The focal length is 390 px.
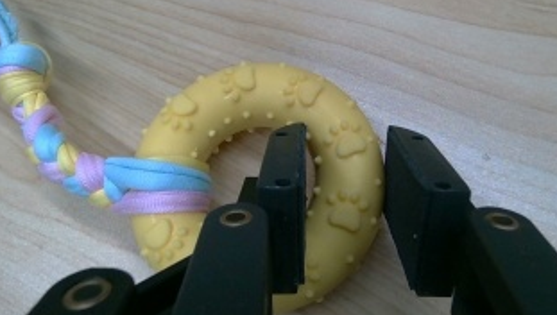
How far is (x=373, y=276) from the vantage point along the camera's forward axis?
11.0cm

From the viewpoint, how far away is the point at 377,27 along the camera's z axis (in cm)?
13.5

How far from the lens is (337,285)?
10.3 cm

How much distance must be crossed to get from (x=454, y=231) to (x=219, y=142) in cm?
6.2

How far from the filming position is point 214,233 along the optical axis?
0.220ft

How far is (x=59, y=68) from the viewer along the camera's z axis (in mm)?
144

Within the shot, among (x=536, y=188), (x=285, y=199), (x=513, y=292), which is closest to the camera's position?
(x=513, y=292)

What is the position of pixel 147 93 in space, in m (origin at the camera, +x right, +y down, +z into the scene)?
(-0.044, -0.022, 0.137)

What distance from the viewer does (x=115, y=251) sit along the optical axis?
121 millimetres

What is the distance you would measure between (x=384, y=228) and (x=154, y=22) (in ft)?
0.361

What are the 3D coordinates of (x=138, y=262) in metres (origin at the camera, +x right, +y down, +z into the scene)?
(-0.039, 0.029, 0.114)

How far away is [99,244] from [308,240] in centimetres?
6.9

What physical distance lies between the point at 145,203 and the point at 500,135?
4.18 inches

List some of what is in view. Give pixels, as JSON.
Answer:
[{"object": "yellow ring", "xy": [330, 199]}]

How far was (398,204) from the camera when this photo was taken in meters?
0.086

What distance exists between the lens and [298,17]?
0.460 ft

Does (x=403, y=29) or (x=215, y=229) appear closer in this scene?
(x=215, y=229)

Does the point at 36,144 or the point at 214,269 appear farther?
the point at 36,144
